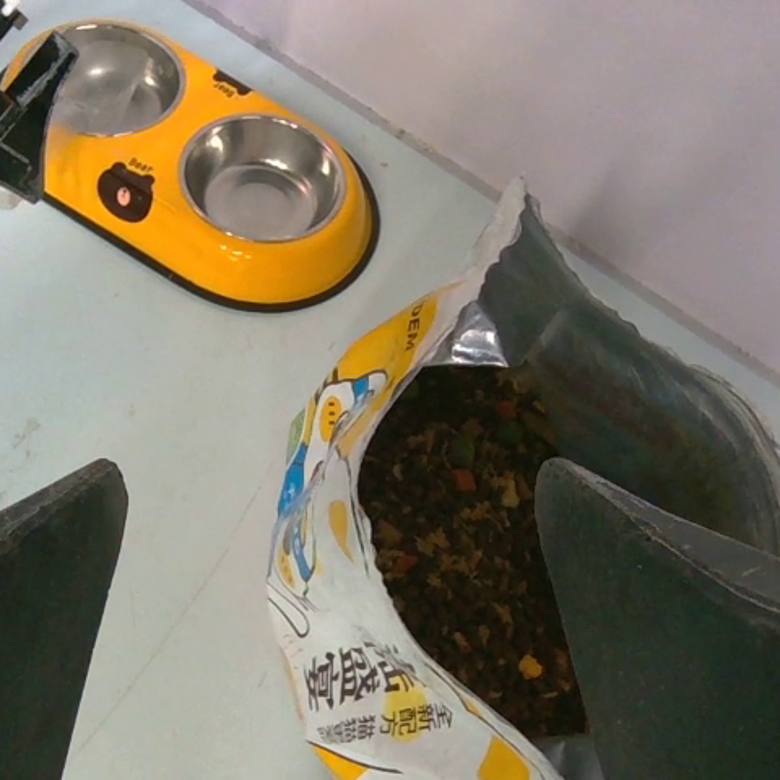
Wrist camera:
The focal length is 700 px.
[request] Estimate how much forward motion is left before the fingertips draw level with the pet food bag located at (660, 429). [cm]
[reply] 9 cm more.
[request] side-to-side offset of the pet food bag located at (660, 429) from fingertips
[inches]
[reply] 5 in right.
